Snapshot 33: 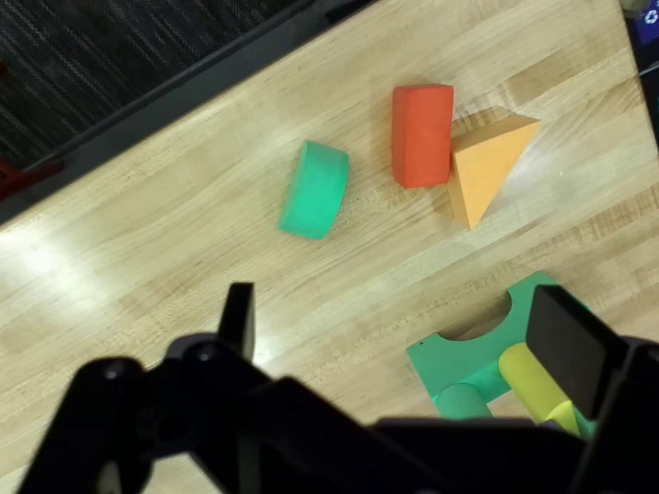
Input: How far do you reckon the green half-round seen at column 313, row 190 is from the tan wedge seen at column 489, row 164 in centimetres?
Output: 14.2 centimetres.
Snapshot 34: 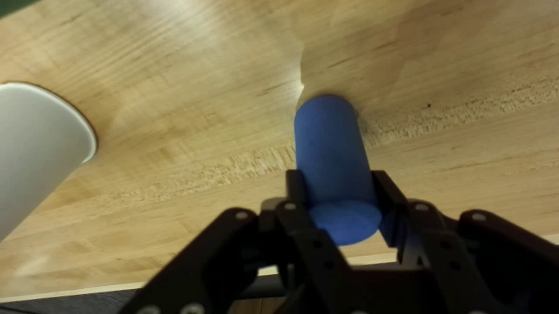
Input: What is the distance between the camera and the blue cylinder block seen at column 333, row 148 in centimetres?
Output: 15.7 centimetres.
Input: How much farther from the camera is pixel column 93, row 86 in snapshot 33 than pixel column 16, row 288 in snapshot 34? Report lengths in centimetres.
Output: 76.1 centimetres.
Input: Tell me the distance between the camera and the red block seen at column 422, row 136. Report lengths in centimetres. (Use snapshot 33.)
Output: 38.9 centimetres.
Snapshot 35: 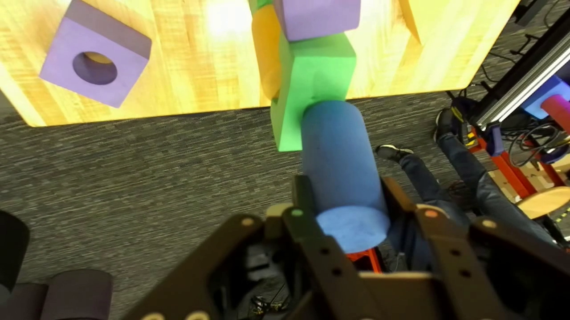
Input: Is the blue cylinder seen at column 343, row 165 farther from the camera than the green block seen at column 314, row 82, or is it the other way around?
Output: The green block.
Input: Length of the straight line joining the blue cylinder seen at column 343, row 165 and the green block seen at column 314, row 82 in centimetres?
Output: 5.5 centimetres.
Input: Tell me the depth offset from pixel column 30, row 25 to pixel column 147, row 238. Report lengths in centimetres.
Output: 260.8 centimetres.
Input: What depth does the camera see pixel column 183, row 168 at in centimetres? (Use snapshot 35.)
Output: 227.0 centimetres.
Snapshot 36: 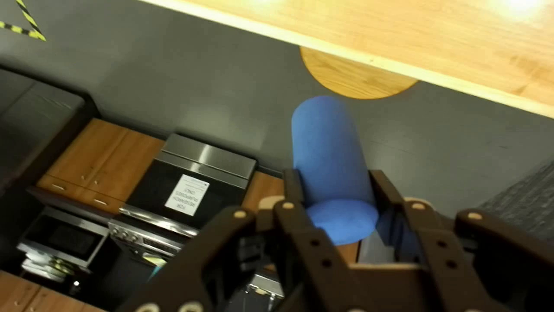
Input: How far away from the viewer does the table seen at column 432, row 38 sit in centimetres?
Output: 38.8 centimetres.
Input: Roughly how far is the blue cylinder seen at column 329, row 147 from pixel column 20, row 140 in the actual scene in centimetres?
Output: 278.5 centimetres.
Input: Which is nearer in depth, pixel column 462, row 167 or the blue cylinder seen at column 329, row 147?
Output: The blue cylinder seen at column 329, row 147.
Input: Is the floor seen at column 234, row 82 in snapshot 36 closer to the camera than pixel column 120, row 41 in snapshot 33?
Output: No.
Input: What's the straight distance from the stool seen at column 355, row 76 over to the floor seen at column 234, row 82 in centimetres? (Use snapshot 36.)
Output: 107.8 centimetres.
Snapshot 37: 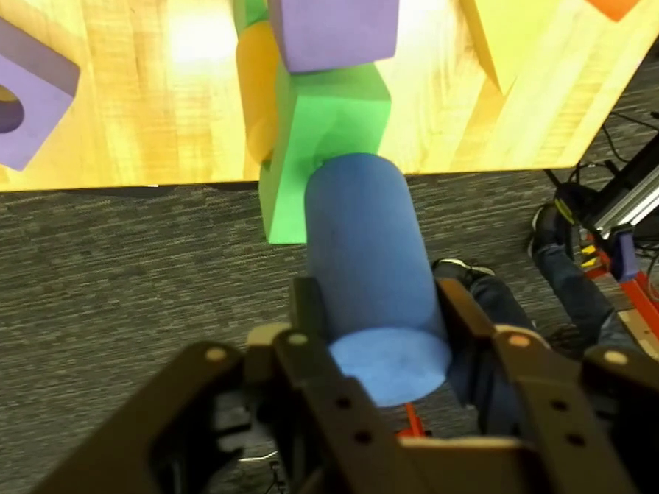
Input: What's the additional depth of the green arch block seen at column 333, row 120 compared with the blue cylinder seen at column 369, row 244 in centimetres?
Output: 2.9 centimetres.
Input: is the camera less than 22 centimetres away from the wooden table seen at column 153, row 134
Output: No.
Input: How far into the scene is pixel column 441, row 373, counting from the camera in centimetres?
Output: 15.6 centimetres.
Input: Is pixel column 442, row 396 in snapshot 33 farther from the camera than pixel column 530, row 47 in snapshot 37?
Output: Yes.
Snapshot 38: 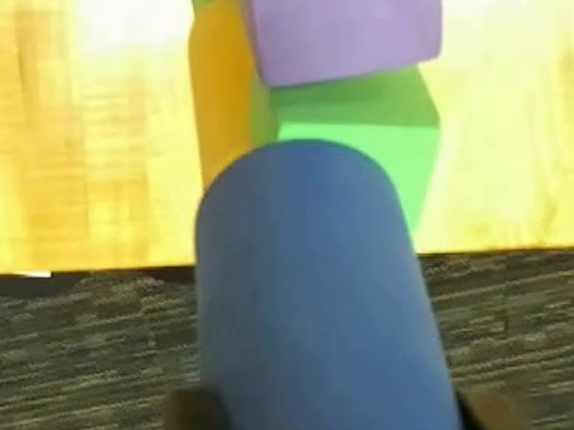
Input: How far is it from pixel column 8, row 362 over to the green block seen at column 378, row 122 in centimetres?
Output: 196.2 centimetres.
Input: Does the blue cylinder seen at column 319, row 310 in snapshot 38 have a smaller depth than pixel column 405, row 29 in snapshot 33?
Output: Yes.
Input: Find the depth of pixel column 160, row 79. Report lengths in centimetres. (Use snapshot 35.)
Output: 38.9 centimetres.
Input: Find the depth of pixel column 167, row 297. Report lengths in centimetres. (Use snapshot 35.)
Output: 8.2 centimetres.
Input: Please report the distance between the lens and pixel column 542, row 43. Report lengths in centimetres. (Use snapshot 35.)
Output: 62.2 centimetres.
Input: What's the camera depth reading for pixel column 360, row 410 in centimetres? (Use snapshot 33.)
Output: 53.3 centimetres.
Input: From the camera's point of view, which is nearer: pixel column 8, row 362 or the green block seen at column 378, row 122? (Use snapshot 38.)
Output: The green block seen at column 378, row 122.
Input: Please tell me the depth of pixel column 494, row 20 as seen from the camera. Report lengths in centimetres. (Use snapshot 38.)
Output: 45.4 centimetres.
